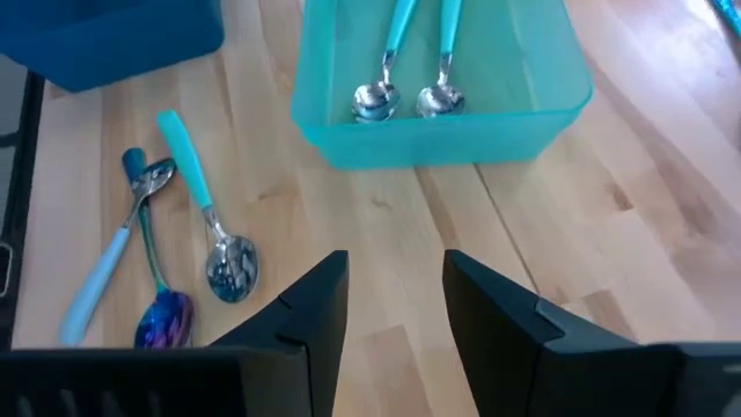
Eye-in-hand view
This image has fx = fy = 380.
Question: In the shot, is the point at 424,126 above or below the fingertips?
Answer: above

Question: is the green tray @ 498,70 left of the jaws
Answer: nope

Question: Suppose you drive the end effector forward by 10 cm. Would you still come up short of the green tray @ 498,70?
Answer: yep

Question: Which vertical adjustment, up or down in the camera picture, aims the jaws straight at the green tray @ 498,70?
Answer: up

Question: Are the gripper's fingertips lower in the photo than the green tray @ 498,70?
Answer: yep

